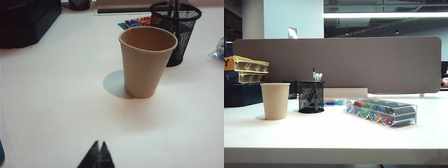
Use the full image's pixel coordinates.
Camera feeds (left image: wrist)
From where this photo was taken, how far away is the paper cup near (147, 61)?
0.197m
So how far away from us is the spot at (92, 76) in this picture?
0.298m
From the camera's point of view, is the spot at (43, 159) more than 0.082m away?
Yes
Depth estimate for the spot at (121, 79), please.
0.292m
I want to know how far the spot at (96, 43) is from the camera.
0.391m
How far is the spot at (65, 148) from where the picture was taken?
0.195m
